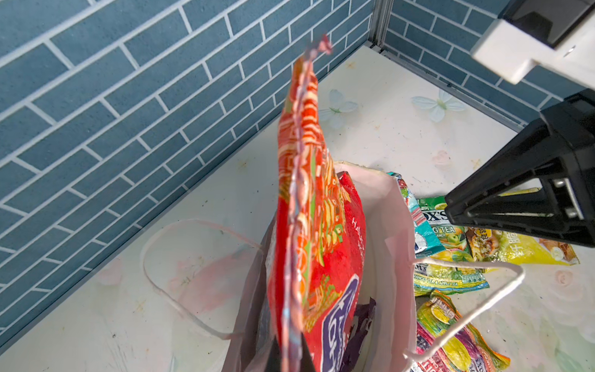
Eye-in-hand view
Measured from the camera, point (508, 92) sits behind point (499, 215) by 40.6 cm.
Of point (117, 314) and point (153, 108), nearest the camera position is point (153, 108).
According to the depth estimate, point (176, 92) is 41.4 cm from the camera.
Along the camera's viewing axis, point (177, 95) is 41.8 cm out.
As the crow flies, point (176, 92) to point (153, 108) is 4.3 cm.
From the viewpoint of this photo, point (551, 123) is 17.1 cm away.
